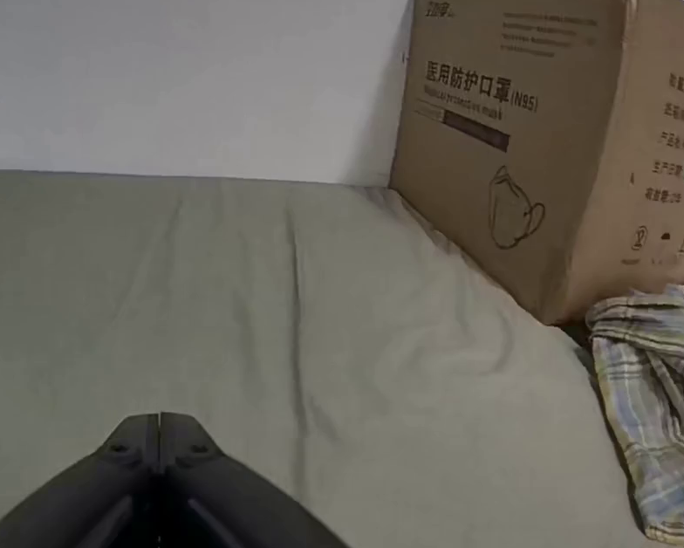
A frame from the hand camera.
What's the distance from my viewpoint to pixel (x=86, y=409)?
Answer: Estimated at 37.8 centimetres.
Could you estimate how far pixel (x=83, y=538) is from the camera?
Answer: Looks like 6.3 centimetres.
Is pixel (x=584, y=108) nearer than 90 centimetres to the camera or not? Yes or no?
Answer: Yes.
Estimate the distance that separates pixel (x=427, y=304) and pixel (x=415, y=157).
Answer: I'd say 49.7 centimetres.
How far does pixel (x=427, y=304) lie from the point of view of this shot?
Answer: Maybe 69.1 centimetres.
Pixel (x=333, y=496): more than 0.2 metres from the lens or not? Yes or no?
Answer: Yes.
